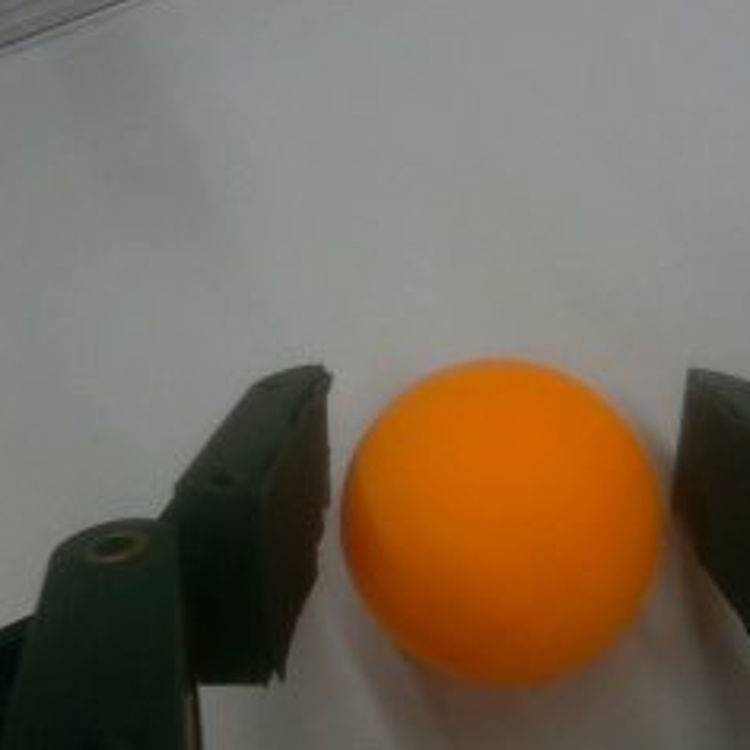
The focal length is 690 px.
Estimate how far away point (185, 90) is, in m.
0.172
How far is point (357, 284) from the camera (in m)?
0.137
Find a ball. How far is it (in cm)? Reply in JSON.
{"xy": [500, 519], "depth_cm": 7.5}
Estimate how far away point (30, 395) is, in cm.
13.0
